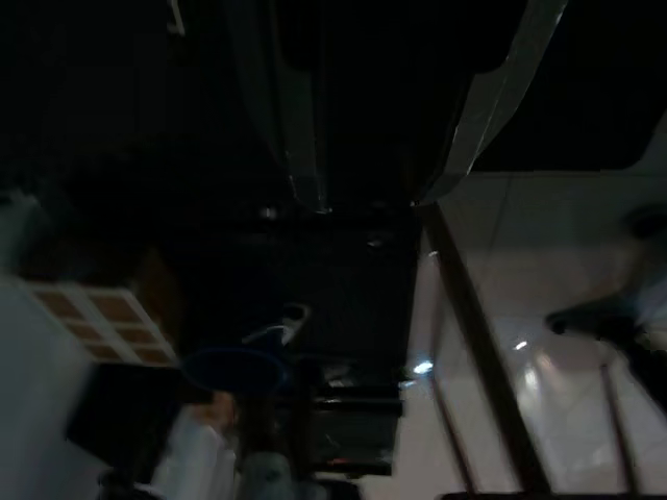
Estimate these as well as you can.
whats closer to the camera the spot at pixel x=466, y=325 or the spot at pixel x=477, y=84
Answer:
the spot at pixel x=477, y=84
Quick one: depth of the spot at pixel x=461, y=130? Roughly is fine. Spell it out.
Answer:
seven centimetres
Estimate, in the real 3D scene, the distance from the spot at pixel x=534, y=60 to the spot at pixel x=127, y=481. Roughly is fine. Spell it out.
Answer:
one hundred thirty-two centimetres
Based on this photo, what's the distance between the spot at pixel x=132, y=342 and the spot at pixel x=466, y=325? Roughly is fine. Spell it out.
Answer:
eighty-five centimetres
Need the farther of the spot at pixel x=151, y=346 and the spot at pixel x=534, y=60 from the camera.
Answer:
the spot at pixel x=151, y=346
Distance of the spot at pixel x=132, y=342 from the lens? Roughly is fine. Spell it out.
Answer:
one hundred nine centimetres
